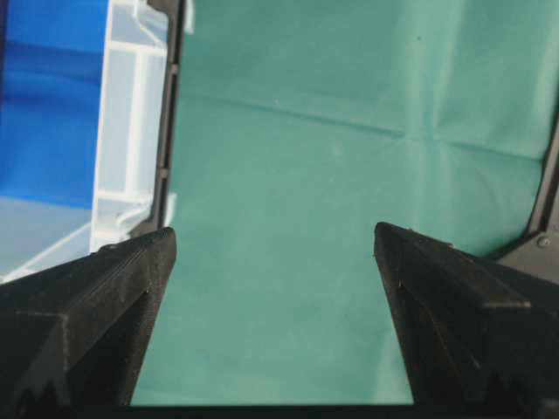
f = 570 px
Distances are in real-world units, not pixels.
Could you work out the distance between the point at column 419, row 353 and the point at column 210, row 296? Approx. 326 millimetres.
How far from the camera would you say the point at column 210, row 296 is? Approx. 448 millimetres.
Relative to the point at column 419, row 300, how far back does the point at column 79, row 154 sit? Approx. 269 millimetres.
